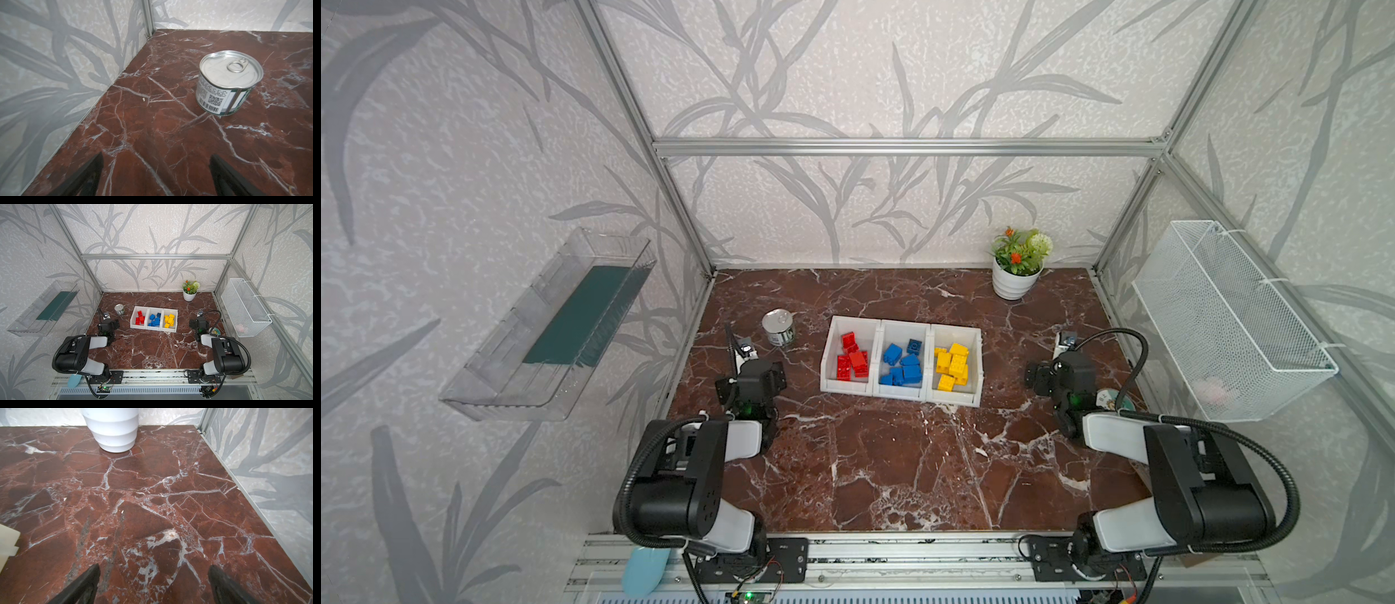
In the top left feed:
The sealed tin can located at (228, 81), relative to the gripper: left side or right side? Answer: right
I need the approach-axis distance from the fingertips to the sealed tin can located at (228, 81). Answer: roughly 73 millimetres
